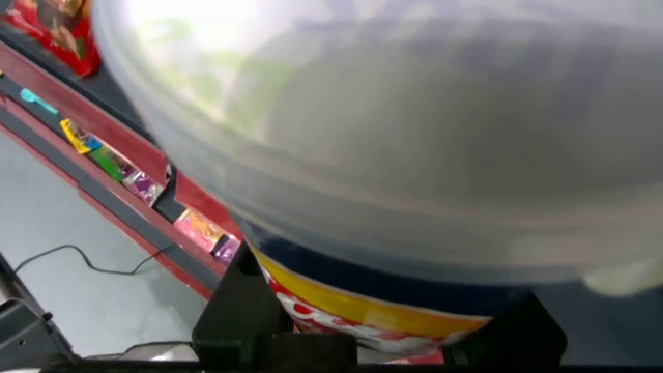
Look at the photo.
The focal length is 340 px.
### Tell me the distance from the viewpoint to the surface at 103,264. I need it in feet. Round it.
4 ft

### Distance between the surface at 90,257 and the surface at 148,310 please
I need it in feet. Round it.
1 ft

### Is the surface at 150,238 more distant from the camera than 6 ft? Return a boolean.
false

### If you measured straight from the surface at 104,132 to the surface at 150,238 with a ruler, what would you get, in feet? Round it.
3 ft

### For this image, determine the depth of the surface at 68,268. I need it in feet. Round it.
4 ft

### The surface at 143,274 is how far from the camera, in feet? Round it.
4 ft

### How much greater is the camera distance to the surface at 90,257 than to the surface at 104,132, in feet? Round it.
3 ft

